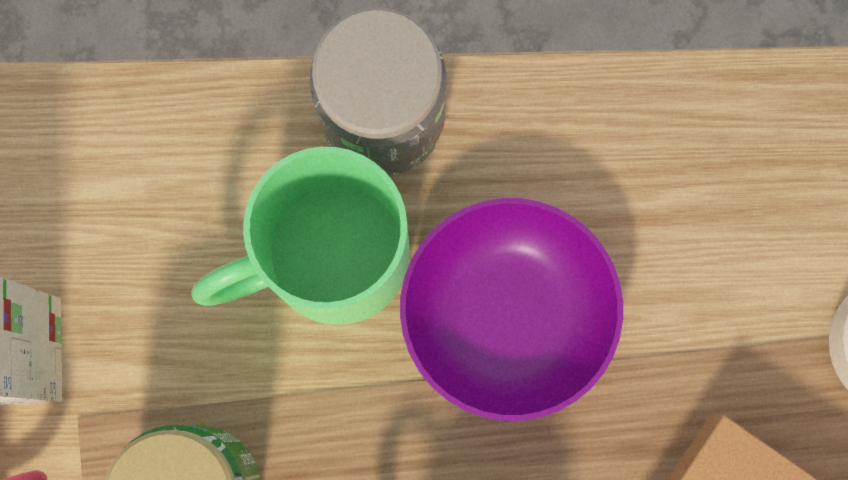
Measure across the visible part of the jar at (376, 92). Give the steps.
True size ≈ 6.7 cm
Opposite edges: (311, 92), (445, 92)
Apparent size = 445 − 311 = 134 px
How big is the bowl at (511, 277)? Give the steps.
True size ≈ 11.5 cm
Opposite edges: (511, 198), (511, 420)
Apparent size = 420 − 198 = 222 px
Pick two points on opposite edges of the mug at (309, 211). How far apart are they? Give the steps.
True size ≈ 8.0 cm
Opposite edges: (295, 310), (319, 147)
Apparent size = √((319 − 295)² + (310 − 147)²) = 165 px
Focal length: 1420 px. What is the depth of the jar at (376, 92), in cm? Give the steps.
Depth = focal length × true size / apparent size = 1420 × 6.7 / 134 = 71.0 cm
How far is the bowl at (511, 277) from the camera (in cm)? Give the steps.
Depth = focal length × true size / apparent size = 1420 × 11.5 / 222 = 73.6 cm
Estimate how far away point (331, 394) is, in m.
0.765
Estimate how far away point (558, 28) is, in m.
1.613
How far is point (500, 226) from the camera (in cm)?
76.1
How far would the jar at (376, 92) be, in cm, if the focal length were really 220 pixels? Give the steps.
Depth = focal length × true size / apparent size = 220 × 6.7 / 134 = 11.0 cm
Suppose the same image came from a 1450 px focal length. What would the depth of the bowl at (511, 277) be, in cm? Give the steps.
Depth = focal length × true size / apparent size = 1450 × 11.5 / 222 = 75.1 cm
